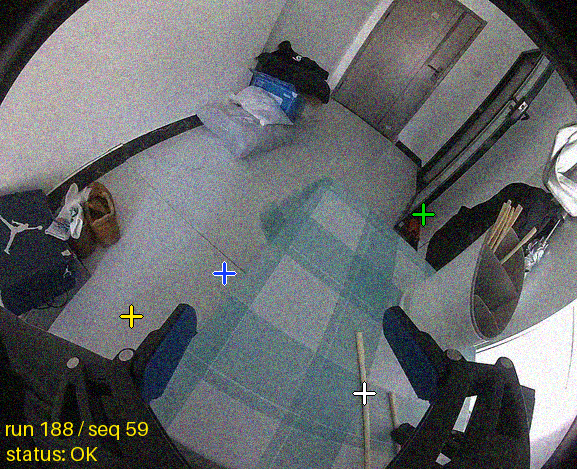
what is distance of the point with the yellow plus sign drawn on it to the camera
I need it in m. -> 0.459
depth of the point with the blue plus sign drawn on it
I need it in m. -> 0.635
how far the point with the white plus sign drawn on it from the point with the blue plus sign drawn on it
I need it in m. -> 0.531
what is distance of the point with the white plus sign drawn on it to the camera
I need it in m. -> 0.180
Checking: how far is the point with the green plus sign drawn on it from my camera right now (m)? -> 1.172
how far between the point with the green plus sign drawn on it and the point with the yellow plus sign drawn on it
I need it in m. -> 1.477
